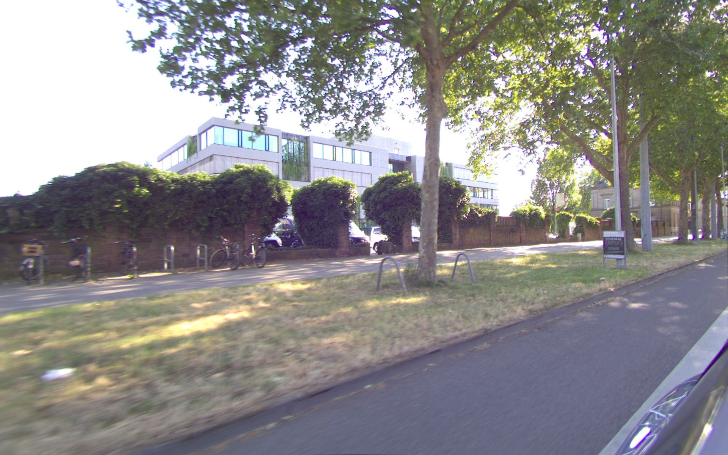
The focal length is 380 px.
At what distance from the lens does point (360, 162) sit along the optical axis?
6527 centimetres

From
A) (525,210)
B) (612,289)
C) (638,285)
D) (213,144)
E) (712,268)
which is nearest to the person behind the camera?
(612,289)

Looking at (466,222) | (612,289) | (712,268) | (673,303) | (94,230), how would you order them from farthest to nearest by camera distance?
1. (466,222)
2. (712,268)
3. (94,230)
4. (612,289)
5. (673,303)

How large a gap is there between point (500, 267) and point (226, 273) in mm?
8554

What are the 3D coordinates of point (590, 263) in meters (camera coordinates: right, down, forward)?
(8.09, 1.36, 13.18)

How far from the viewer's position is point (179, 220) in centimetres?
1369

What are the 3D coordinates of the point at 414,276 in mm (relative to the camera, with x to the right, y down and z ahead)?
(1294, 1206, 8838)

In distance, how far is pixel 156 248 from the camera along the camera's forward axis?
13.3 m

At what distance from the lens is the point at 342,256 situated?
18.1 metres

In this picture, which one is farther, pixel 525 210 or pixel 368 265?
pixel 525 210

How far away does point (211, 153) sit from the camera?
160 feet

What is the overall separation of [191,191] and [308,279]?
6529mm

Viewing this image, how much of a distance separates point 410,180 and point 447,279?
67.3 m

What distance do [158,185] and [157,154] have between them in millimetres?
66671

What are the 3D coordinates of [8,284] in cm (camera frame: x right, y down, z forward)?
(-875, 147, 941)

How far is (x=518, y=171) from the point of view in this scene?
27.2 m

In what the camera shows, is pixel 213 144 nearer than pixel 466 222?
No

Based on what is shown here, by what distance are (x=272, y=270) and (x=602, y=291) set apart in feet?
29.1

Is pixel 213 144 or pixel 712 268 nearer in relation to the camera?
pixel 712 268

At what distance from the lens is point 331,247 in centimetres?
1797

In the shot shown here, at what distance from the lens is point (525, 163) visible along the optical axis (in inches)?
1067

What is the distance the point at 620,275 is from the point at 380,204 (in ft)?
42.4

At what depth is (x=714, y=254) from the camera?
56.5 feet
